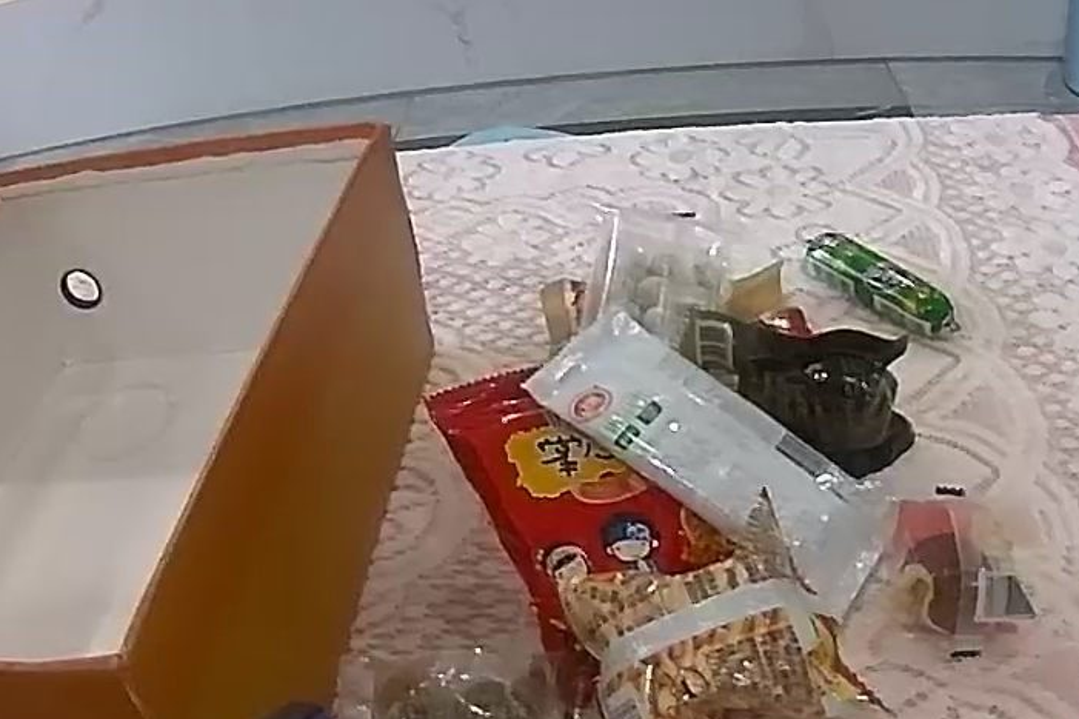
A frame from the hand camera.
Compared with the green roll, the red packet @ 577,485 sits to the left in the photo.
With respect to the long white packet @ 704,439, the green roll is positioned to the right in the frame.
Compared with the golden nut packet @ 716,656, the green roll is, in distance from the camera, farther.
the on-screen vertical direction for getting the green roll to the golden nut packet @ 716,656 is down
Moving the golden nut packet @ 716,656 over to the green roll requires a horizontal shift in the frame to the right.
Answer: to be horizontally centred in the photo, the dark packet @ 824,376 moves left.
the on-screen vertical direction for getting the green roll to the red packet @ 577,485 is down
